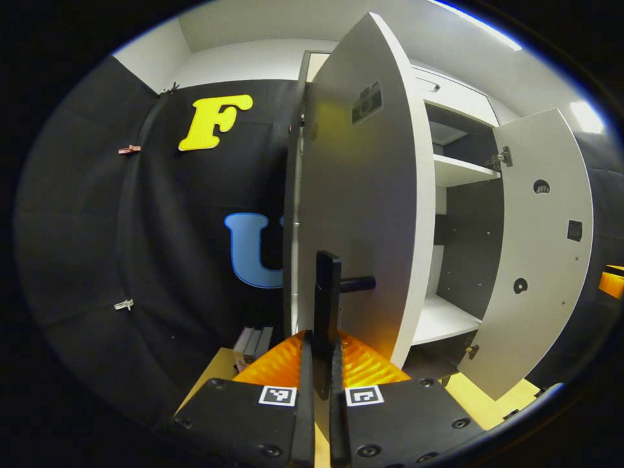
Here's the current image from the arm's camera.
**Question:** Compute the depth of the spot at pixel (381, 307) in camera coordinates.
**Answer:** 111 mm

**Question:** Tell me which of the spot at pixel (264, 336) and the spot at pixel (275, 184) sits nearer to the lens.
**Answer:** the spot at pixel (264, 336)

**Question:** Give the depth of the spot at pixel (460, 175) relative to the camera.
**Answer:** 444 mm

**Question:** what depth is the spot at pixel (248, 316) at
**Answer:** 779 mm

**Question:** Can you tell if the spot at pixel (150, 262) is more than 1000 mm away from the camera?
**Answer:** no

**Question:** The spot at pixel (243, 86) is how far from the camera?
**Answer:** 679 mm

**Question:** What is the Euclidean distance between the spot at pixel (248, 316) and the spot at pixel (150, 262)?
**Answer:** 495 mm

